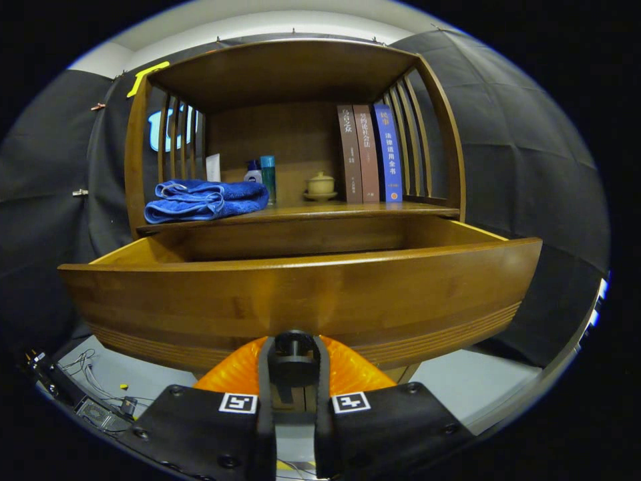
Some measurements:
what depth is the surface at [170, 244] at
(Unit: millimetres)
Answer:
333 millimetres
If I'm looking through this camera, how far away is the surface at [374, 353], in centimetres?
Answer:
14.6 centimetres
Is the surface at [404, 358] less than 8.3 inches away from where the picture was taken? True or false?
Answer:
True
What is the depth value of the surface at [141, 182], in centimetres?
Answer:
26.6 centimetres
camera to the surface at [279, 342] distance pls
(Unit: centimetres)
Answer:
12.3 centimetres
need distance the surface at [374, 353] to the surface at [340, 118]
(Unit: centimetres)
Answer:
49.6 centimetres
